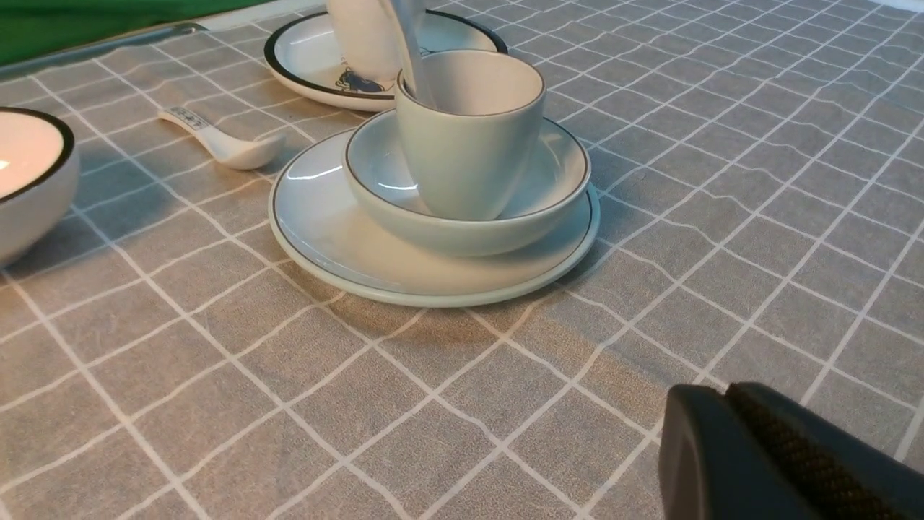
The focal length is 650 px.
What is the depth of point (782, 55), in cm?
60.6
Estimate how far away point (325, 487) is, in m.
0.244
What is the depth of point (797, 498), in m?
0.085
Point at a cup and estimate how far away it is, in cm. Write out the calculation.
Pixel: (470, 139)
Edges: (398, 127), (536, 141)
Size in the image = √((536 - 398)² + (141 - 127)²) = 139 px
Physical size ≈ 6.7 cm
Depth = focal length · physical size / size in the image = 650 · 6.7 / 139 = 31.3 cm
